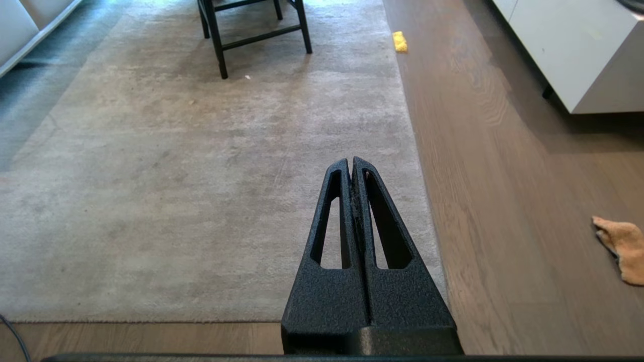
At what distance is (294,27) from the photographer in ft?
4.491

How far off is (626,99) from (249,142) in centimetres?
119.0

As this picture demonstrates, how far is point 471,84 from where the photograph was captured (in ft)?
4.268

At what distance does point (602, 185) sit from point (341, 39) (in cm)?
116.9

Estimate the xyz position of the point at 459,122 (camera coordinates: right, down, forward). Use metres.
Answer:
(0.495, -0.230, 1.172)

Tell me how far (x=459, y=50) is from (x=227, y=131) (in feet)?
3.536

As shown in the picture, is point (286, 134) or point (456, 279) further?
point (286, 134)

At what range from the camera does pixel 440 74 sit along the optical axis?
1350mm

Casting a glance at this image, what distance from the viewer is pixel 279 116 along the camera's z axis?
4.023 feet

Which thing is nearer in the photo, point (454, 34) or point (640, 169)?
point (640, 169)

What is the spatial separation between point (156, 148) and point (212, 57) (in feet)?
1.866

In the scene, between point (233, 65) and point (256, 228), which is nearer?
point (256, 228)

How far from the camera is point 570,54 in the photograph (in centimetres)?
100.4

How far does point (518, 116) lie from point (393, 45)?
0.633 m

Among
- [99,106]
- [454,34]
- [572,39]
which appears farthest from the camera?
[454,34]

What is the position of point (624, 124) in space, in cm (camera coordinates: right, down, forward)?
(106.7, -22.0, 113.8)

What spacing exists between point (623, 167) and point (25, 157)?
2.018m

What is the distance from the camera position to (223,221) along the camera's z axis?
96.0 centimetres

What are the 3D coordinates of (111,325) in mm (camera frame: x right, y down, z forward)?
(-524, 346, 808)

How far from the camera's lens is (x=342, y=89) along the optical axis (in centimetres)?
130.6

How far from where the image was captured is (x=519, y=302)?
79.0 cm

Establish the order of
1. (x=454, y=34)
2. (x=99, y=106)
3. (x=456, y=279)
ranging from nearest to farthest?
(x=456, y=279)
(x=99, y=106)
(x=454, y=34)

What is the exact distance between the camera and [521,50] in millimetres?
1431
